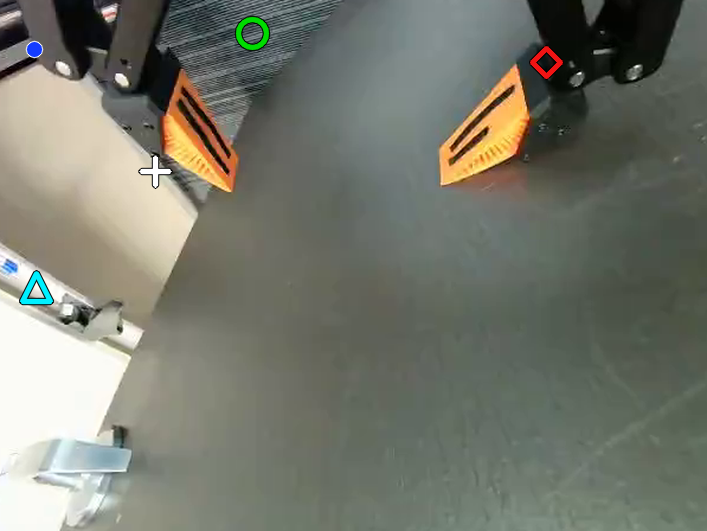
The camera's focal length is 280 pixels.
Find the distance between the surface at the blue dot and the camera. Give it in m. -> 0.084 metres
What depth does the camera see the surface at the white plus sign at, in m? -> 1.042 metres
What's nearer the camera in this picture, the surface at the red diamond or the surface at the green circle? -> the surface at the red diamond
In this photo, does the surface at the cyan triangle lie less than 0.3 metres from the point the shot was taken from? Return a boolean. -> false
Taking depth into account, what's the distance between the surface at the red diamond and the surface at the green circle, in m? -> 0.978 metres
